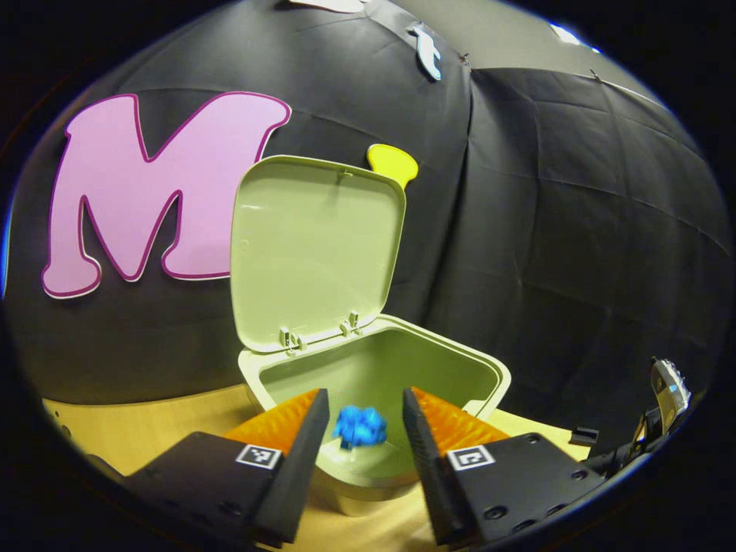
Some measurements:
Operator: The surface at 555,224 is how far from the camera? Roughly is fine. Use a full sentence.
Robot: The surface at 555,224 lies at roughly 20 inches from the camera.
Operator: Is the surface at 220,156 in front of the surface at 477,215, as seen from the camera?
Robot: Yes.
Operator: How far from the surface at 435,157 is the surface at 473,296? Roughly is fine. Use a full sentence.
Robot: A string stretched from the surface at 473,296 to the surface at 435,157 would measure 18 inches.
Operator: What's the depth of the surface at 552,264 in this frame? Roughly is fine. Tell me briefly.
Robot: The depth of the surface at 552,264 is 21 inches.
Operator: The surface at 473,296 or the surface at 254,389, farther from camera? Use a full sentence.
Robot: In terms of distance to the camera, between the surface at 473,296 and the surface at 254,389 the larger belongs to the surface at 473,296.
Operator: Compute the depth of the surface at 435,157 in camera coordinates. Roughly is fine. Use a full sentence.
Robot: The z-distance from the camera to the surface at 435,157 is 22 inches.
